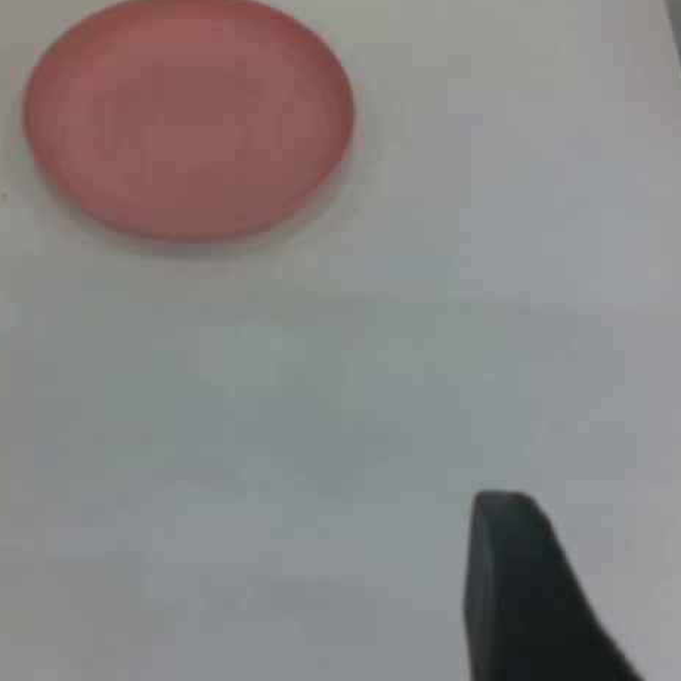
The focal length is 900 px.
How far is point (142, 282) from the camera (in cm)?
51.6
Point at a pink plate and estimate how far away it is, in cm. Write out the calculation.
Location: (189, 115)
Edge pixels: (25, 116), (353, 116)
Span in pixels = 353 - 25 = 328 px
Physical span ~ 20.5 cm
Depth = focal length * physical span / span in pixels = 900 * 20.5 / 328 = 56.2 cm
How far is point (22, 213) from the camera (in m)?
0.54
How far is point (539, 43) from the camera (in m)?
0.63
